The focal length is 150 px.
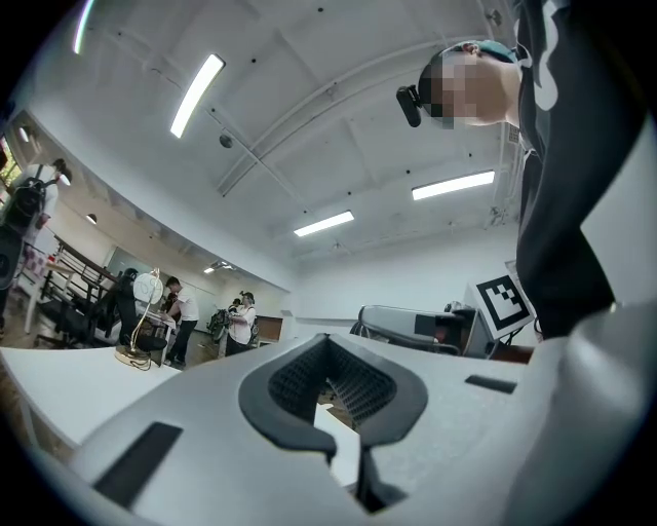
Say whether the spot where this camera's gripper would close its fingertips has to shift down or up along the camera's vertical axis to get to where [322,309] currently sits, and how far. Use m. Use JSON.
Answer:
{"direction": "down", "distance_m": 1.104}

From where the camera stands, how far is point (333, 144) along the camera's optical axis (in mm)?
1998

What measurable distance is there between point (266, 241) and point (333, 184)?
7.215ft

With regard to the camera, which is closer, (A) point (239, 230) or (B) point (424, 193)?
(B) point (424, 193)

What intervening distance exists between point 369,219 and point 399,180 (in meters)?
1.015

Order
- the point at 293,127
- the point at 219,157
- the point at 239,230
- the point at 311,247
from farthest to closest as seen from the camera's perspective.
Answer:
the point at 311,247 > the point at 239,230 > the point at 219,157 > the point at 293,127

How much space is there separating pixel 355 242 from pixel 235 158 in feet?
10.095

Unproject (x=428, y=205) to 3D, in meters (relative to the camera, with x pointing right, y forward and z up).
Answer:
(1.904, 2.532, 1.048)

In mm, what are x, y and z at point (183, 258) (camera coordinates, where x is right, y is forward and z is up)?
(-5634, 4765, 121)

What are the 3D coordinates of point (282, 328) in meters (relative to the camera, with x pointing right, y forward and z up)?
(-1.226, 3.971, -1.835)

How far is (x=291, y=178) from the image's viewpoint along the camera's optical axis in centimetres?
258.8

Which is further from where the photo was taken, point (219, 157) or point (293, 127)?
point (219, 157)

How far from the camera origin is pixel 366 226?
3289mm

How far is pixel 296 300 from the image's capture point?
4138 millimetres

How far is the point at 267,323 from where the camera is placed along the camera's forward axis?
4551 mm

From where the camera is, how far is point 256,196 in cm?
299.9

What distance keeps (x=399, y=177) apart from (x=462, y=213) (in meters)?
1.551

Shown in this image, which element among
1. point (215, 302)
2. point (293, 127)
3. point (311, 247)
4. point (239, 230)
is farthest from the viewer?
point (215, 302)

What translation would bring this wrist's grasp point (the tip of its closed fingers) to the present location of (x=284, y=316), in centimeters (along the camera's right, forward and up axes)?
(-121.0, 403.7, -151.3)

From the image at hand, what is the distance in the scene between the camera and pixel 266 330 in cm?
444.6

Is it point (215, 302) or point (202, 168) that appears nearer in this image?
point (202, 168)

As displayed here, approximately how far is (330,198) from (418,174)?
5.341 ft

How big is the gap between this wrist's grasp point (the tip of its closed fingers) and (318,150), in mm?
2678

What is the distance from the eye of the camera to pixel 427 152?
1.802m

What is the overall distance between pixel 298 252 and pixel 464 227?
421.3cm

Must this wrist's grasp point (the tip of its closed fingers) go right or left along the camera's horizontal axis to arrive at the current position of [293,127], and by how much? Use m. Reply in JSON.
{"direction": "left", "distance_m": 0.482}

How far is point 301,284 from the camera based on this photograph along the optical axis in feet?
14.188
